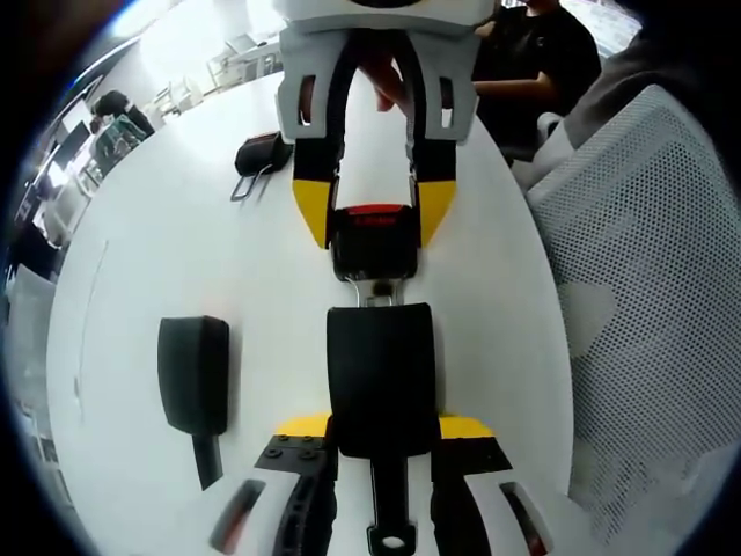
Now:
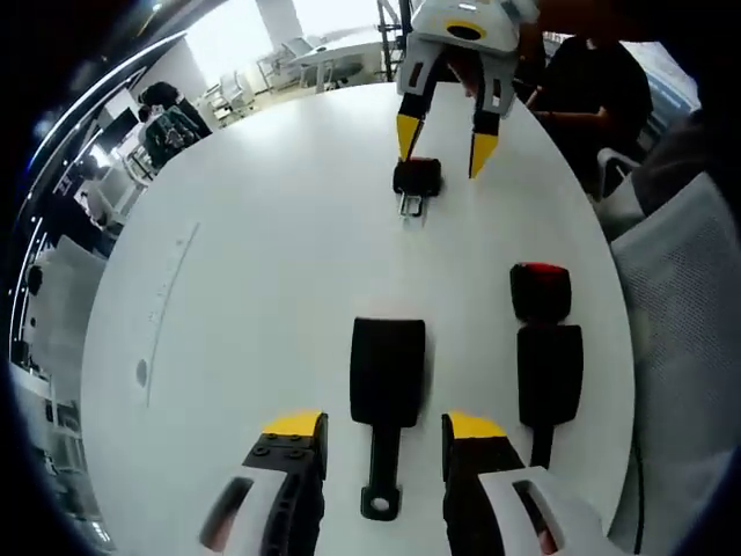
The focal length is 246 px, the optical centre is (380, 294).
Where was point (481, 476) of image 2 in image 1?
on the gripper
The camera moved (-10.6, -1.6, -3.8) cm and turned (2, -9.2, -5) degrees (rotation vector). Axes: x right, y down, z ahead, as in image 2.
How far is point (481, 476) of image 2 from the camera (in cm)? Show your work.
Same point in image 1: it moves with the camera, so can't triangulate
Depth by eye ≈ 5.2 cm
